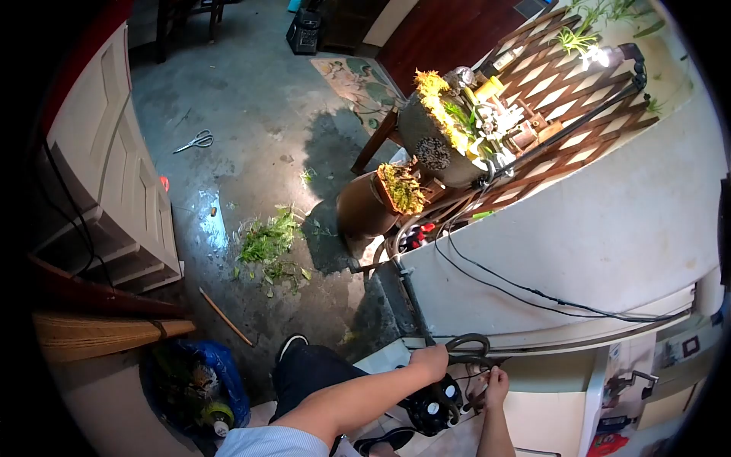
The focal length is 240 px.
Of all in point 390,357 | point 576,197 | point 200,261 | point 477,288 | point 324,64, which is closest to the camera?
point 576,197

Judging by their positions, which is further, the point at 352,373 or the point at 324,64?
the point at 324,64

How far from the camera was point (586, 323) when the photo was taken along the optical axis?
0.32 m

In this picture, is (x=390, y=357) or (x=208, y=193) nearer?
(x=208, y=193)

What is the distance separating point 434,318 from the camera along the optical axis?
0.69 meters

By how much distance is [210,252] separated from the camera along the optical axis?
622mm

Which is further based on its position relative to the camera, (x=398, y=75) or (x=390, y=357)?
(x=398, y=75)

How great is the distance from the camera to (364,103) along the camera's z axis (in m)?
1.21

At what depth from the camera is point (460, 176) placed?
662 millimetres

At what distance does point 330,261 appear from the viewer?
826 mm

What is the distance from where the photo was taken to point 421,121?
1.958ft

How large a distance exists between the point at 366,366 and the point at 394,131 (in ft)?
2.81

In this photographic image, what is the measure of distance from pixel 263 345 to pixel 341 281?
357mm

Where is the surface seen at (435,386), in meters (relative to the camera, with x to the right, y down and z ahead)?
(0.143, 0.390, 0.493)

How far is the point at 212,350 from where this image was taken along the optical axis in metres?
0.35

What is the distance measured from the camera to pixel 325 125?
1.01m

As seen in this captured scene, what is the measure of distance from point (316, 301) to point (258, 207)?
0.39 meters

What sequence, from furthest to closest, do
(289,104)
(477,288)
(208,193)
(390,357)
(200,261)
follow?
(289,104), (390,357), (208,193), (200,261), (477,288)

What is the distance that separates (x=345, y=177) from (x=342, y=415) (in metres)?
0.89

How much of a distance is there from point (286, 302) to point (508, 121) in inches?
38.55

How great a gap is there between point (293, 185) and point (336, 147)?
29.4cm

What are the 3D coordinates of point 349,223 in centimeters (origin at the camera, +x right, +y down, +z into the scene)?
(-9.9, -3.4, 76.1)

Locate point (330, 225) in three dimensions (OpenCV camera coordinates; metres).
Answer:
(-0.182, -0.030, 0.854)
